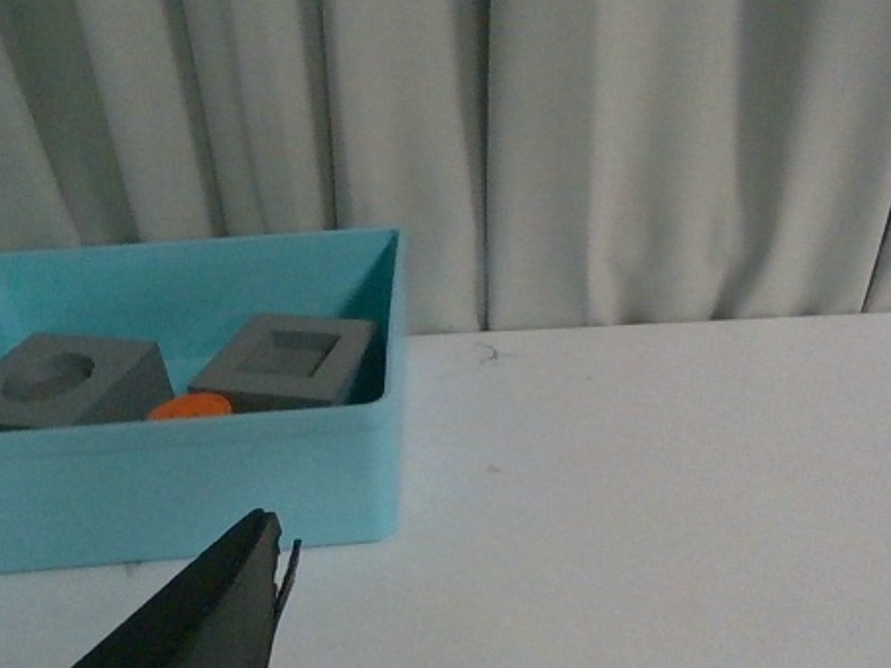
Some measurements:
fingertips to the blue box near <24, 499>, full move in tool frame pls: 258 millimetres to the left, 206 millimetres down and 233 millimetres forward.
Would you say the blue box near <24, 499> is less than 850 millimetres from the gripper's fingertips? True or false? True.
